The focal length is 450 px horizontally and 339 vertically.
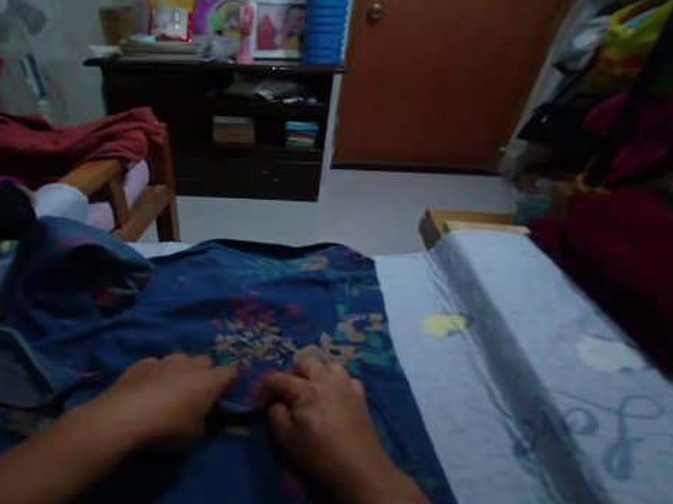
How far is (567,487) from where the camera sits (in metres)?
0.358

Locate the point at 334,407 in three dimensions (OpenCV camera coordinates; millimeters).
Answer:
(-3, 155, 346)

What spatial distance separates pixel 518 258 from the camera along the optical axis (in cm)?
62.6

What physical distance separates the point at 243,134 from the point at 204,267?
1.399 m

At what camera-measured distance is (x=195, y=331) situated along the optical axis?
1.520 feet

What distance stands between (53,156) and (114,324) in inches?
16.73

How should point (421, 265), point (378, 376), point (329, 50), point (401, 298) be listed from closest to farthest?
point (378, 376), point (401, 298), point (421, 265), point (329, 50)

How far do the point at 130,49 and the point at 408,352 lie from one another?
162.1 cm

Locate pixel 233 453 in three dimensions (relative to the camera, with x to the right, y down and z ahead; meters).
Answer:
(-0.082, 0.213, 0.354)

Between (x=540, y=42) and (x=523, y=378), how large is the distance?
2327 millimetres

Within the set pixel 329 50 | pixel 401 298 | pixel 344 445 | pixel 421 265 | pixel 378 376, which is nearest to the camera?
pixel 344 445

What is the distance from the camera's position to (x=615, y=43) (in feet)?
4.837

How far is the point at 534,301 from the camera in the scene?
21.07 inches

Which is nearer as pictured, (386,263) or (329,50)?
(386,263)

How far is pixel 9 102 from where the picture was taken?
75.51 inches

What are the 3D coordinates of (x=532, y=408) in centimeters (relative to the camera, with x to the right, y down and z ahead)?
(16.1, 17.5, 41.5)

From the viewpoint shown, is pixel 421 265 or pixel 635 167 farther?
pixel 635 167

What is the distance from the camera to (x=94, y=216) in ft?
2.273

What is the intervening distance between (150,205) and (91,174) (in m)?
0.259

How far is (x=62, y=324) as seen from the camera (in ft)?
1.419

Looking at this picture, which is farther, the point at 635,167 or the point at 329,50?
the point at 329,50

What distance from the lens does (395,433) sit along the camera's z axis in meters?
0.394

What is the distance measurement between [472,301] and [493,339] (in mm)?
75
